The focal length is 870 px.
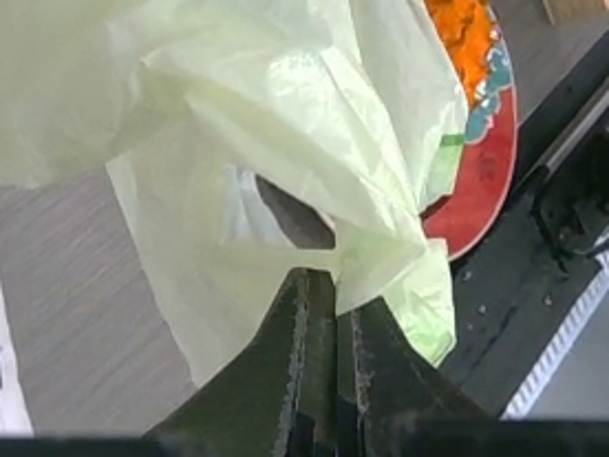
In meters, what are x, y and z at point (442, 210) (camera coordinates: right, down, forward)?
(0.090, -0.012, 0.560)

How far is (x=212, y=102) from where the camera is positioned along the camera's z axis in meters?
0.134

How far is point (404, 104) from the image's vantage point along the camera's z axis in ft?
0.491

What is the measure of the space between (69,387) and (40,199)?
8.7cm

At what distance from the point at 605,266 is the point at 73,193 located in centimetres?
47.2

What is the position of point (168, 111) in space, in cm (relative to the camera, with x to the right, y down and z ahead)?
(-2.2, -1.9, 14.0)

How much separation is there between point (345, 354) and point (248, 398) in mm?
18

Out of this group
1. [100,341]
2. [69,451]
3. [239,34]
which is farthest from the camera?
[100,341]

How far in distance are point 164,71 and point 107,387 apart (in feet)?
1.014

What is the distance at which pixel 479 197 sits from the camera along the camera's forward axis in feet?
1.890

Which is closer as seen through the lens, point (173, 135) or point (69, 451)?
point (69, 451)

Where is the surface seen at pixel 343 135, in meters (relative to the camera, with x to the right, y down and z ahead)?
(0.006, -0.015, 0.136)

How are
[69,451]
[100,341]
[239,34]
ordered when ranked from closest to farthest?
[69,451]
[239,34]
[100,341]

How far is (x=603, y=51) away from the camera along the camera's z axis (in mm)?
768

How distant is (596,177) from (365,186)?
0.598 meters

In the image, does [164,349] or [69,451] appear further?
[164,349]

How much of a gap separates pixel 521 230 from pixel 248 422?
1.908ft

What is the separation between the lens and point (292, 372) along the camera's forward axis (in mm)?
99

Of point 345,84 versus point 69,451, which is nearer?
point 69,451

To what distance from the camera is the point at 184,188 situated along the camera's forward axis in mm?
149

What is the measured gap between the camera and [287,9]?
0.466 ft

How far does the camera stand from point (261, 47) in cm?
13.9

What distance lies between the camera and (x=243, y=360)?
0.104 meters
